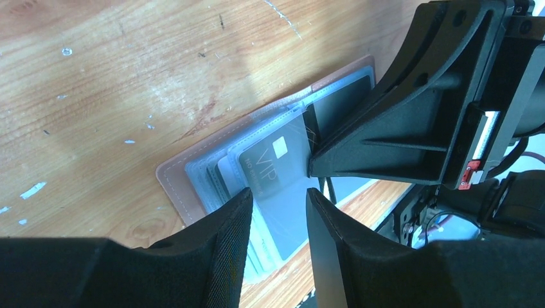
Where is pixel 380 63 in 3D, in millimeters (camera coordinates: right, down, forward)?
(83, -75, 223)

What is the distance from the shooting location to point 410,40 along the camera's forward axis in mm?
167

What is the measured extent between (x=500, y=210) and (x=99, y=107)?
1.238ft

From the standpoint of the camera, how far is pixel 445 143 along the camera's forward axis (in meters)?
0.16

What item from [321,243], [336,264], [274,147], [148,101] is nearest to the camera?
[336,264]

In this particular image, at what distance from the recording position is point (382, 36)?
21.4 cm

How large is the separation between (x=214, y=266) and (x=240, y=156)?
84mm

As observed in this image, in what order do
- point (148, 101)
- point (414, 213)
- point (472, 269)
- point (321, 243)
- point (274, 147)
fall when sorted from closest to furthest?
point (472, 269)
point (321, 243)
point (148, 101)
point (274, 147)
point (414, 213)

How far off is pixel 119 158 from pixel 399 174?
0.512 feet

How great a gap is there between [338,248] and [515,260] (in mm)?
42

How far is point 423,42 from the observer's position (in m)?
0.16

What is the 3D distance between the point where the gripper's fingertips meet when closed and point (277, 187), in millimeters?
26

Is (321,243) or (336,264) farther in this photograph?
(321,243)

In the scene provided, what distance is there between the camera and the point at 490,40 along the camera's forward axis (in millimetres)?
133

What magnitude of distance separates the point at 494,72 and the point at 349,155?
8.7 centimetres

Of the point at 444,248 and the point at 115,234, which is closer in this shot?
the point at 444,248

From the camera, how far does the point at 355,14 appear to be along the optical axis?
0.19 metres

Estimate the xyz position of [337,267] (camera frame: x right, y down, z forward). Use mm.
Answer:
(15, 28, 71)

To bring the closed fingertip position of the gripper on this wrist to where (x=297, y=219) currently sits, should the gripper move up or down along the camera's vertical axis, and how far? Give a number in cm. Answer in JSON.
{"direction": "down", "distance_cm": 2.5}

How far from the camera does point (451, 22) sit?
140 mm

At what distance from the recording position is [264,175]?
6.55 inches

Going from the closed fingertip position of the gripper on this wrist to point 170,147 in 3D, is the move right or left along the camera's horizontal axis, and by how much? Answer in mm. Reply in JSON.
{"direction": "left", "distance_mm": 51}

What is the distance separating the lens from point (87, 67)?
105 mm

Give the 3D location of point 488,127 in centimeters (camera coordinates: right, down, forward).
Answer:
(11.3, -1.6, 14.7)

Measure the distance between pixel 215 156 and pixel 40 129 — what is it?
0.236ft

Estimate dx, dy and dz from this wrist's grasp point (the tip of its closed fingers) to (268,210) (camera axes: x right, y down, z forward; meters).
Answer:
(-0.005, 0.015, 0.027)

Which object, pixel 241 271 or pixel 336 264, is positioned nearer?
pixel 336 264
